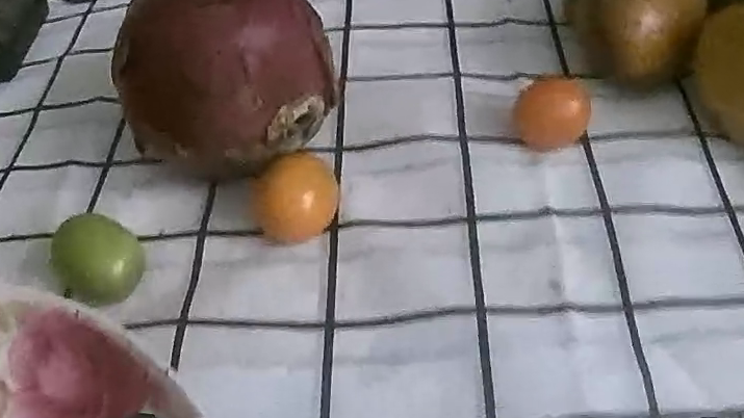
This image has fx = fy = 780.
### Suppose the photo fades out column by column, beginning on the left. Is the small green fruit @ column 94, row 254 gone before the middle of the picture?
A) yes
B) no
A)

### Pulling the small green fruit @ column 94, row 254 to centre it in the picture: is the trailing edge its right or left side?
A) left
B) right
A)

